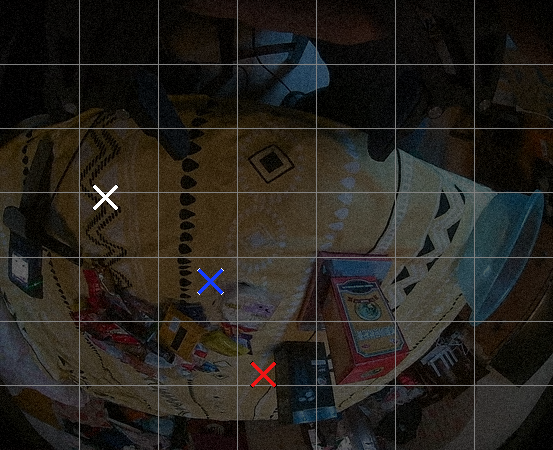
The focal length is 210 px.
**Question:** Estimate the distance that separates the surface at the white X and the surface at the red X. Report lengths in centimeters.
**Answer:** 54.6

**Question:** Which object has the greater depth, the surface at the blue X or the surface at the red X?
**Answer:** surface at the red X

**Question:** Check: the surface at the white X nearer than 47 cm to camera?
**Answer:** Yes

